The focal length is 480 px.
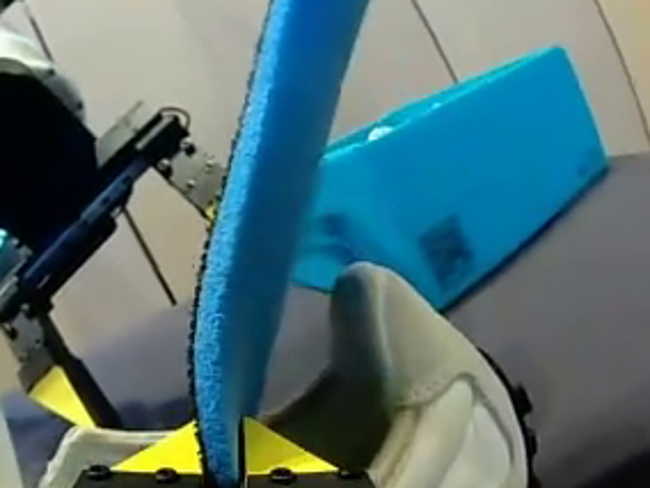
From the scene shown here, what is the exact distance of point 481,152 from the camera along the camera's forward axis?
15.08 inches

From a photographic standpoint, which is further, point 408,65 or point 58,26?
point 408,65

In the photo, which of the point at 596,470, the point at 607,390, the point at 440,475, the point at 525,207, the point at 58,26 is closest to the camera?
the point at 440,475

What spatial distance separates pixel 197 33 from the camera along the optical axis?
5.670 feet

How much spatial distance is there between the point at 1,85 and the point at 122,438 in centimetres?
14.7

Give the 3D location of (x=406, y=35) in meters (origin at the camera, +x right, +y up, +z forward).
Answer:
(0.366, 0.853, 1.860)

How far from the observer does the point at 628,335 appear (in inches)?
8.88

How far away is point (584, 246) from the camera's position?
346 mm

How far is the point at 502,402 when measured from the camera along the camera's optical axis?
126 millimetres

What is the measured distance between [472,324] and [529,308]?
43mm

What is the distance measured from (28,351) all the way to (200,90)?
5.584 ft

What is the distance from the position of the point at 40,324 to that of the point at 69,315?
1635mm

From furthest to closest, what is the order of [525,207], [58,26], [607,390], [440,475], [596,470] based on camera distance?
[58,26]
[525,207]
[607,390]
[596,470]
[440,475]

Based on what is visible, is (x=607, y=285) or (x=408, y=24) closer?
(x=607, y=285)

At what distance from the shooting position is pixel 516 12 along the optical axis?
181.3 cm

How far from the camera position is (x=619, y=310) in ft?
0.821

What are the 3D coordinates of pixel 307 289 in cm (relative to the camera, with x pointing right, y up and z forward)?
(-2.0, -5.5, 58.1)

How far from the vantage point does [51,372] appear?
0.166 m

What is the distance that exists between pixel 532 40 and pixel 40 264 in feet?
7.040

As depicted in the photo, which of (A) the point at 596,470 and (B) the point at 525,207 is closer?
(A) the point at 596,470

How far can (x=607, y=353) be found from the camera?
0.223 metres

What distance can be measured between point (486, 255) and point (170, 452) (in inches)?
13.33

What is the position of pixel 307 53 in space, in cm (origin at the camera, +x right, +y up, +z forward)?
(-0.2, 3.2, 7.7)
